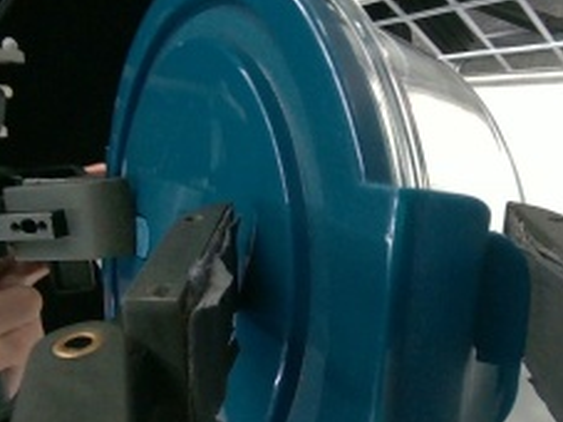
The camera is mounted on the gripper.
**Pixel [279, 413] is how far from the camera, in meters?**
0.095m

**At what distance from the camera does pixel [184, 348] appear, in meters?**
0.071m

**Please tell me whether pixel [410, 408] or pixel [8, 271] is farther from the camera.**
pixel [8, 271]

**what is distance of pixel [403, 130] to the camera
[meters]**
0.082m

